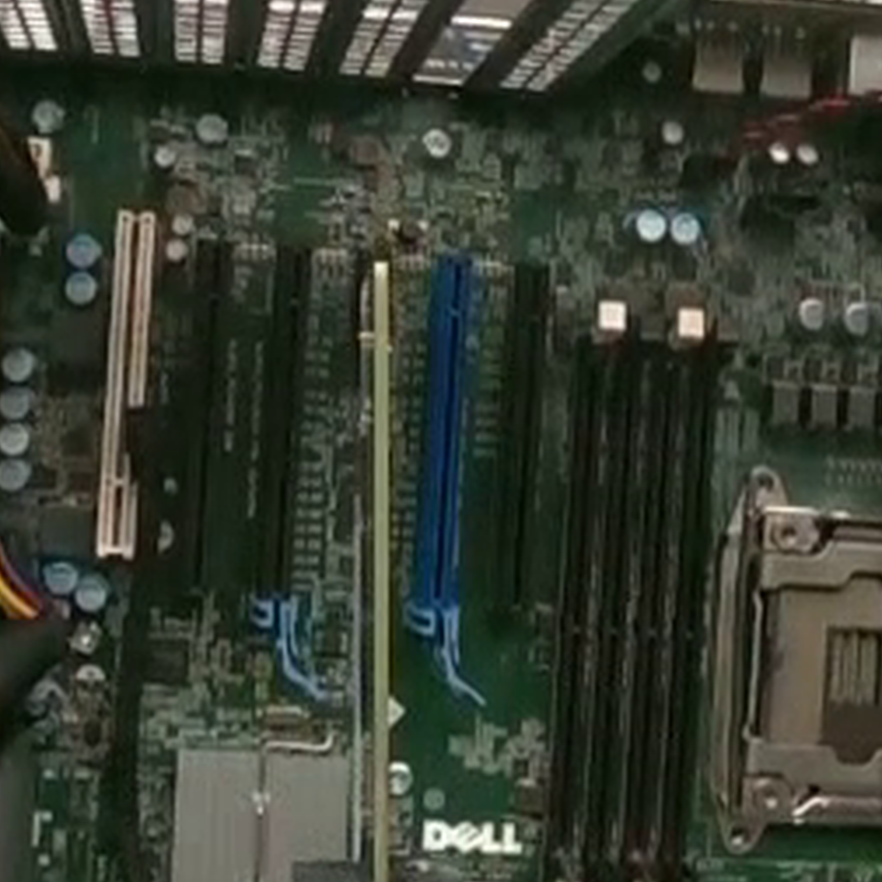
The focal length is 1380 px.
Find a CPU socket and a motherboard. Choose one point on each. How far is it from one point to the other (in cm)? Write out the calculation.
CPU socket: at (855, 614), depth ≈ 36.5 cm
Motherboard: at (729, 645), depth ≈ 36.3 cm
Offset in the image plane ≈ 3.5 cm
Depth offset = 36.5 - 36.3 = 0.2 cm
Distance = √(offset in the image plane² + depth offset²) = √(3.5² + 0.2²) = 3.5 cm
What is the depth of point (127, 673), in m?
0.351
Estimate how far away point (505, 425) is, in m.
0.359
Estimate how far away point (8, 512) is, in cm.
35.0
